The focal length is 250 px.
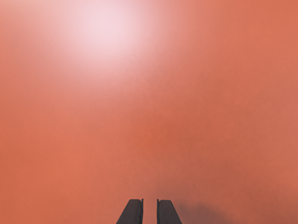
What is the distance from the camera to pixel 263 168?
0.507ft

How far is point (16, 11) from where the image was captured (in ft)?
0.465

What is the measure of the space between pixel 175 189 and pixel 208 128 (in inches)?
1.67

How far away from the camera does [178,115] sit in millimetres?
150

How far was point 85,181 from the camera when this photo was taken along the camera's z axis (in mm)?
157

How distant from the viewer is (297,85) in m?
0.147

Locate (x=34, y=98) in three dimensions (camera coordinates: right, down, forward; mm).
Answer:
(-67, -8, 149)

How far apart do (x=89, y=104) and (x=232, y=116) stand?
8.5 cm

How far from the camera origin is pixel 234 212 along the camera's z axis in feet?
0.522

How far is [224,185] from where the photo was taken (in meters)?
0.156

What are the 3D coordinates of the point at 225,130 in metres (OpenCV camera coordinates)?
(0.045, 0.011, 0.151)

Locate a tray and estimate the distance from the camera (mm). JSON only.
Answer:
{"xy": [151, 106], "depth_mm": 149}

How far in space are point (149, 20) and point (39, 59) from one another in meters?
0.067

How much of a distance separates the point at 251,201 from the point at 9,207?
0.151m

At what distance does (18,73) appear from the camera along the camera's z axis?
0.147 meters
